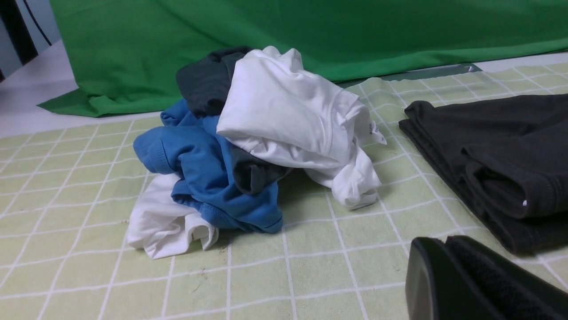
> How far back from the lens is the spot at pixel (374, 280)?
29.5cm
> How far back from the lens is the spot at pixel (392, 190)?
38.2cm
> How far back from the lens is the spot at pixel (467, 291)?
8.9cm
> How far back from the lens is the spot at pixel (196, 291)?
30.3cm
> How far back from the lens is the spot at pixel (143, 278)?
31.9cm
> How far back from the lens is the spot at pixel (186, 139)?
34.9cm
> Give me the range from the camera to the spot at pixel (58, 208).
41.0cm
